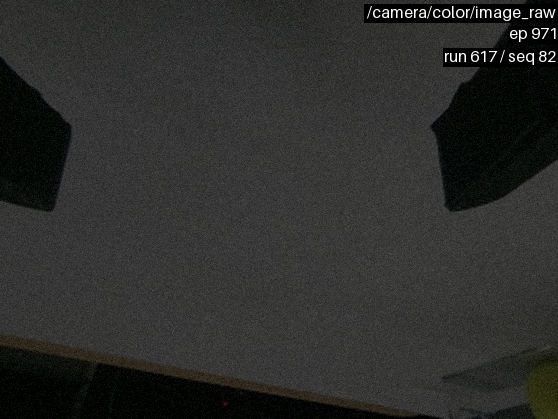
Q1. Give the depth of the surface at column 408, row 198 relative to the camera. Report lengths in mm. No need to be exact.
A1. 196 mm.

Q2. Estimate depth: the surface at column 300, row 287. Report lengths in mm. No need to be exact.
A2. 268 mm.

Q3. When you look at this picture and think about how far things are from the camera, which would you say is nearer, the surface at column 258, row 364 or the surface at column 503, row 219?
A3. The surface at column 503, row 219.

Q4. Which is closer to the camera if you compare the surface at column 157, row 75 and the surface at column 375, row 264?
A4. The surface at column 157, row 75.

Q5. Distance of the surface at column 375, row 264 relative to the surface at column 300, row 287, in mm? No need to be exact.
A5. 56 mm.

